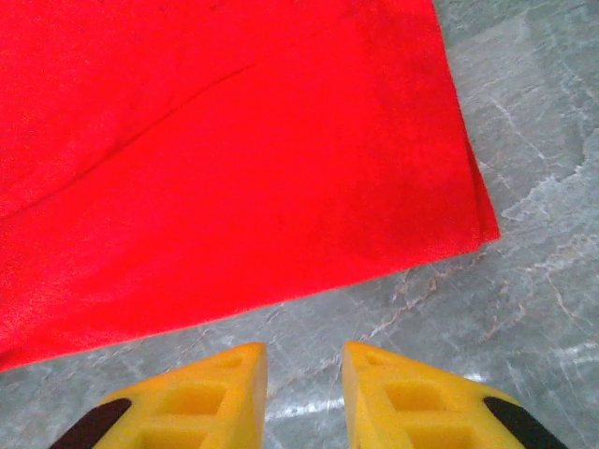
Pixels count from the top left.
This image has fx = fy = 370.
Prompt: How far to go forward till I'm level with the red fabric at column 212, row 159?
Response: About 0.09 m

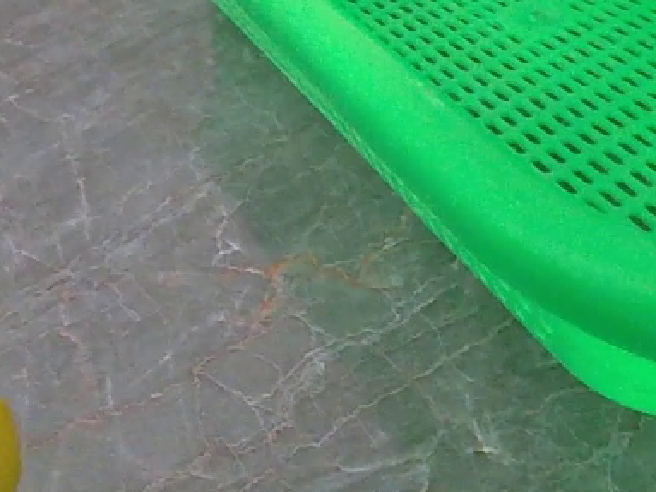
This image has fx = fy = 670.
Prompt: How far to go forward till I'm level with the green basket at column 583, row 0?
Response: About 0.21 m

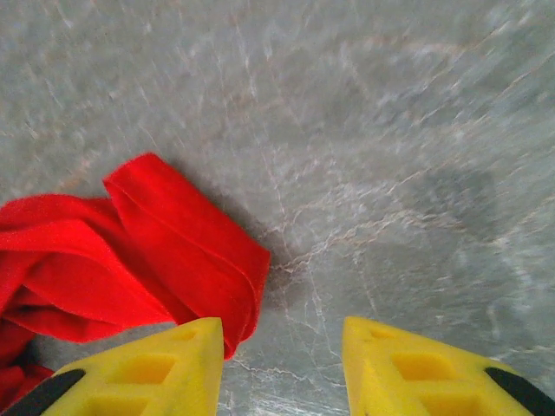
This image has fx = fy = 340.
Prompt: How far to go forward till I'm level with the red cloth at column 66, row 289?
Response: About 0.08 m

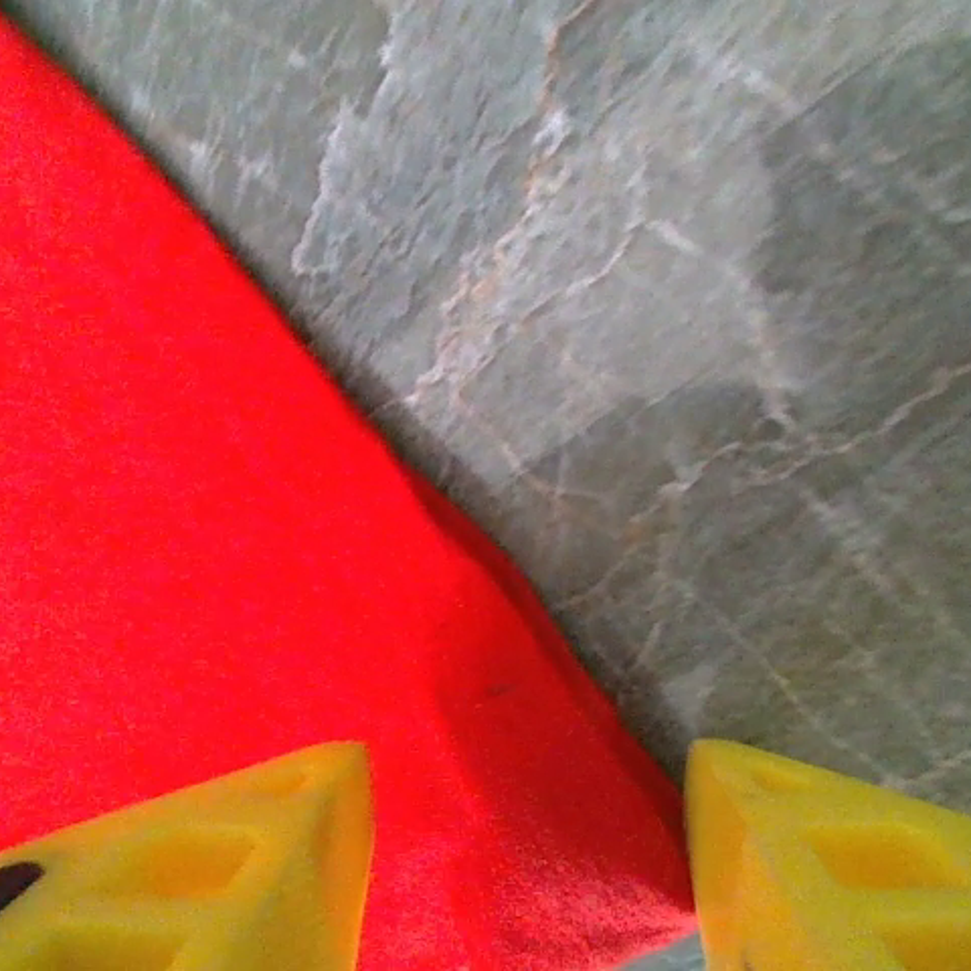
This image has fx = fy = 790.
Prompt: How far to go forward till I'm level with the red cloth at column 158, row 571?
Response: About 0.03 m

